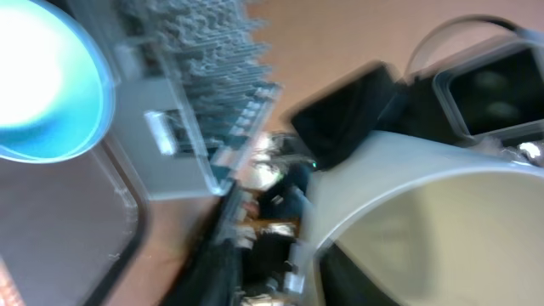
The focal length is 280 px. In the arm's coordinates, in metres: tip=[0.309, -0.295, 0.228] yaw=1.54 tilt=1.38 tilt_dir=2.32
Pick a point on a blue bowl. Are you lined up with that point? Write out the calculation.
Blue bowl: at (57, 93)
Going straight down, the gripper lands: left of the picture
Offset right in the picture ≈ 0.063 m
Offset up in the picture ≈ 0.128 m
Picture right, in the arm's axes = (cos(yaw), sin(yaw)) = (cos(1.54), sin(1.54)) = (0.031, 1.000)
Picture up, in the arm's axes = (-sin(yaw), cos(yaw)) = (-1.000, 0.031)
Move = offset right × picture right + offset up × picture up = 0.063 × (0.031, 1.000) + 0.128 × (-1.000, 0.031) = (-0.126, 0.067) m
Target = tip + move = (0.309, -0.295) + (-0.126, 0.067) = (0.183, -0.228) m
Distance to move = √((-0.126)² + 0.067²) = 0.143 m
Lined up (within 0.02 m)? 0.143 ≥ 0.02, so no
